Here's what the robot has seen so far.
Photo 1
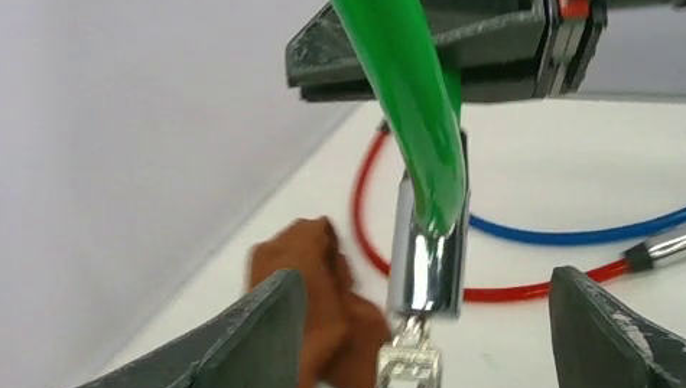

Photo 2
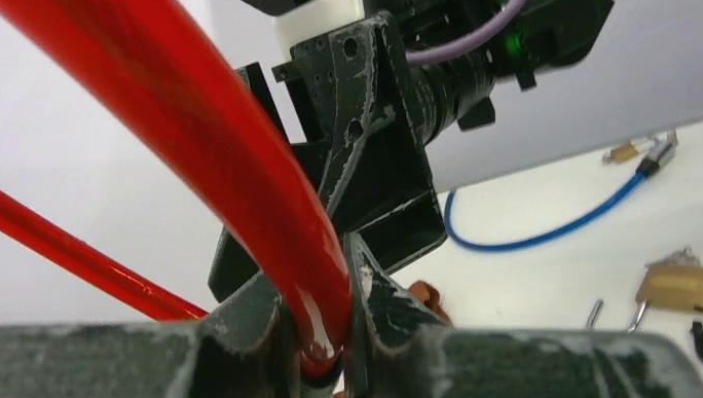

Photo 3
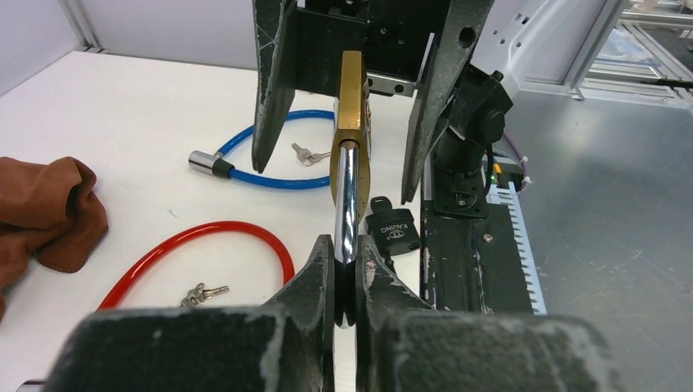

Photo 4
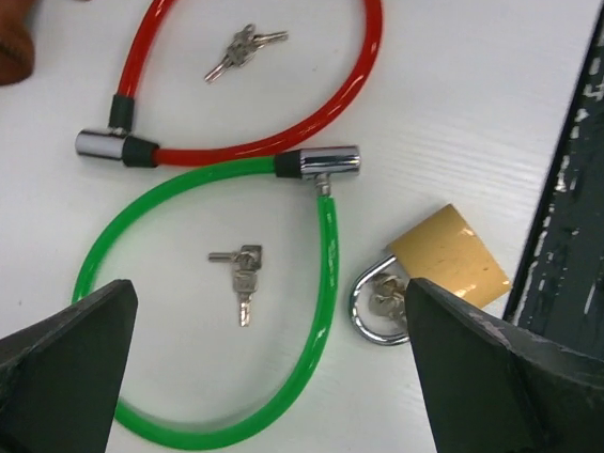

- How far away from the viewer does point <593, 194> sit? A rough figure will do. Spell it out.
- Thirty-one centimetres
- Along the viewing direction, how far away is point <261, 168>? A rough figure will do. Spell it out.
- Thirty-two centimetres
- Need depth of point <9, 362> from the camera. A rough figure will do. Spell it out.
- Eight centimetres
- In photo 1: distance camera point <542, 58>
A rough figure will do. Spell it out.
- Nineteen centimetres
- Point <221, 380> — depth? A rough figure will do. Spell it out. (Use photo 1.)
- Nine centimetres
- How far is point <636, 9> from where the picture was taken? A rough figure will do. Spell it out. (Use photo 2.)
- Seventy centimetres
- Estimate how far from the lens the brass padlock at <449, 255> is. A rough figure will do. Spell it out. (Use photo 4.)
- Thirty centimetres
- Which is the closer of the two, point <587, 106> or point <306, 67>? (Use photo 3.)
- Point <306, 67>
